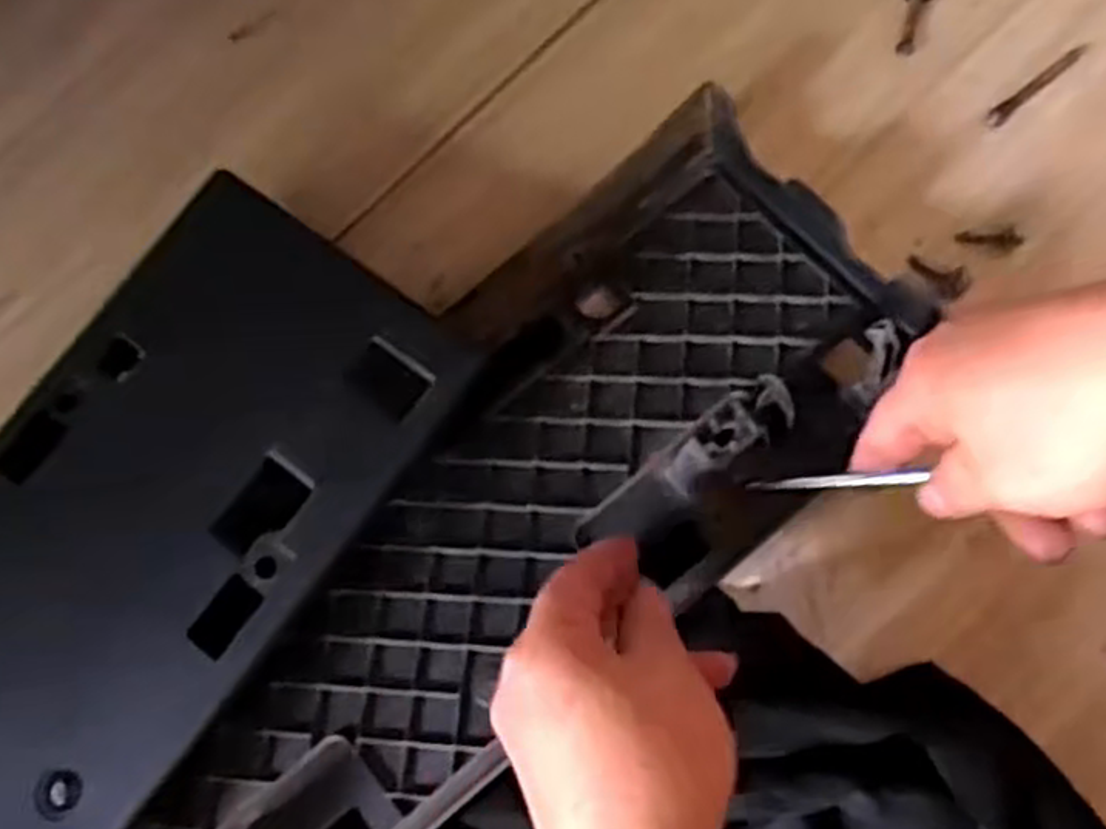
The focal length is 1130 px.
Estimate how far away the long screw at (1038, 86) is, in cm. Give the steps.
Opposite edges: (985, 125), (1084, 44)
Real span ≈ 5.9 cm
Span in pixels = √((1084 − 985)² + (125 − 44)²) = 128 px
Distance from the camera = focal length × real span ÷ span in pixels = 1130 × 5.9 ÷ 128 = 52.1 cm
